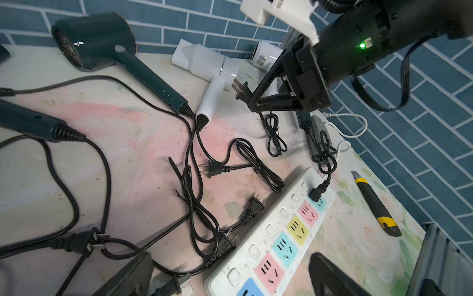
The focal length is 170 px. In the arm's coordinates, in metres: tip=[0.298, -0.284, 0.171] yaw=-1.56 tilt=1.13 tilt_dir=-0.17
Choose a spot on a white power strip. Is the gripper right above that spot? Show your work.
White power strip: pixel (258, 269)
Where the gripper would land: (187, 272)
Error right in the picture ≈ 0.087 m
Error up in the picture ≈ 0.002 m
Picture right, in the arm's axes = (cos(yaw), sin(yaw)) = (cos(-1.56), sin(-1.56)) = (0.011, -1.000)
Picture up, in the arm's axes = (-sin(yaw), cos(yaw)) = (1.000, 0.011)
Move = error right × picture right + error up × picture up = 0.087 × (0.011, -1.000) + 0.002 × (1.000, 0.011) = (0.003, -0.087) m
New position = tip + move = (0.298, -0.284) + (0.003, -0.087) = (0.301, -0.371) m
Length of the move = √(0.003² + (-0.087)²) = 0.087 m
Lined up (within 0.02 m)? 0.087 ≥ 0.02, so no
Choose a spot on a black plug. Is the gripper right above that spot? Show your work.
Black plug: pixel (79, 243)
Where the gripper would land: (187, 272)
Error right in the picture ≈ -0.122 m
Error up in the picture ≈ 0.021 m
Picture right, in the arm's axes = (cos(yaw), sin(yaw)) = (cos(-1.56), sin(-1.56)) = (0.011, -1.000)
Picture up, in the arm's axes = (-sin(yaw), cos(yaw)) = (1.000, 0.011)
Move = error right × picture right + error up × picture up = -0.122 × (0.011, -1.000) + 0.021 × (1.000, 0.011) = (0.020, 0.122) m
New position = tip + move = (0.298, -0.284) + (0.020, 0.122) = (0.318, -0.162) m
Length of the move = √(0.020² + 0.122²) = 0.124 m
Lined up (within 0.02 m)? 0.124 ≥ 0.02, so no
